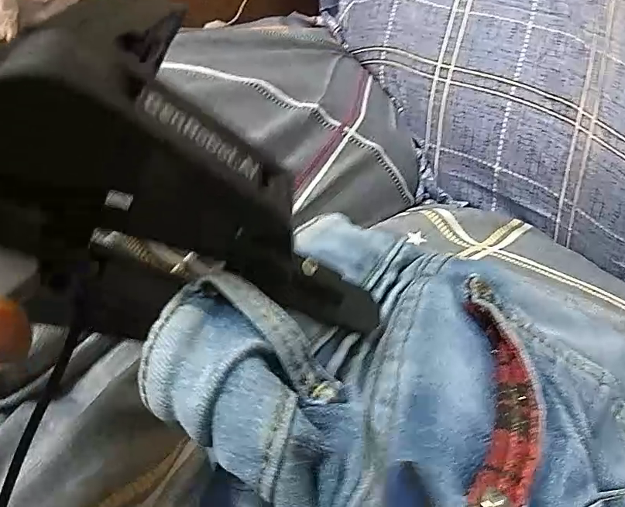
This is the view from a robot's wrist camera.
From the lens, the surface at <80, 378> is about 0.23 m away.
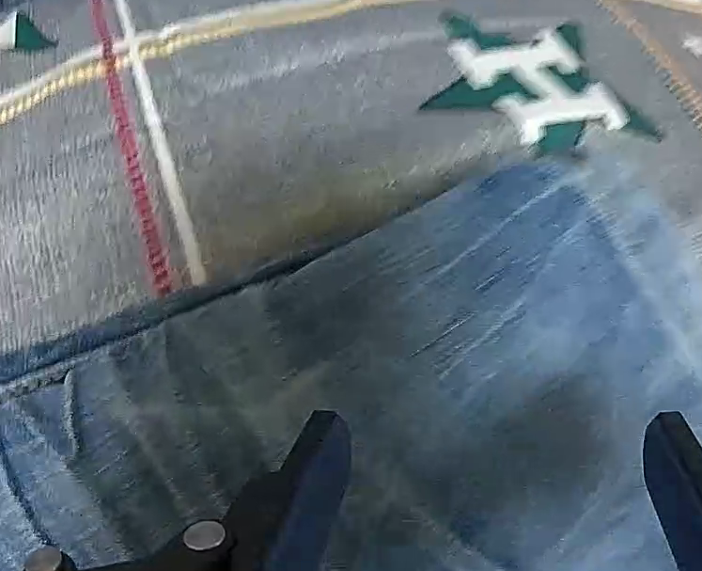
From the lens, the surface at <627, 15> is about 0.28 m away.
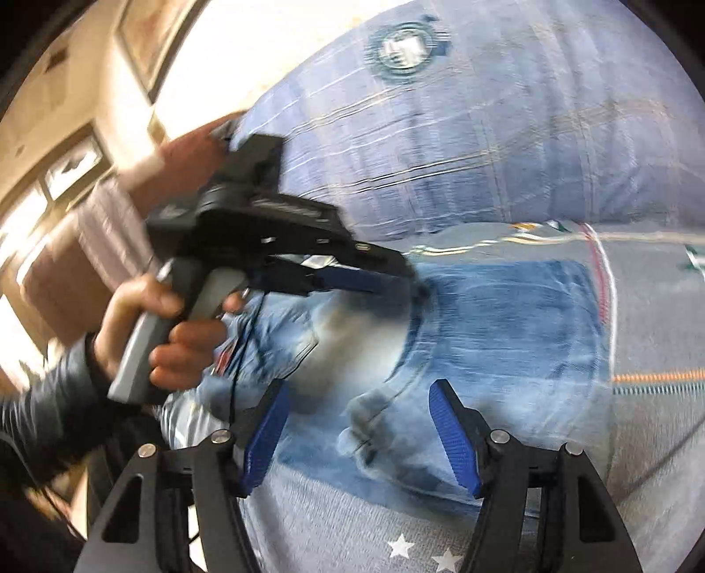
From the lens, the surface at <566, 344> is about 0.13 m away.
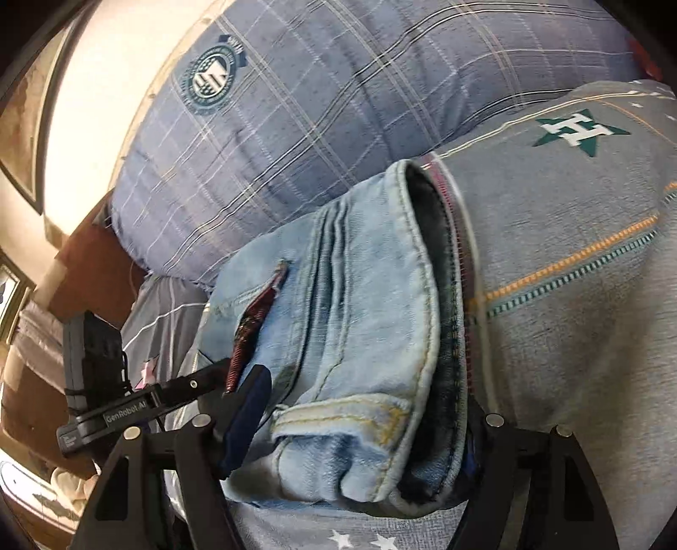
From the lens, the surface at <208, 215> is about 0.47 m away.
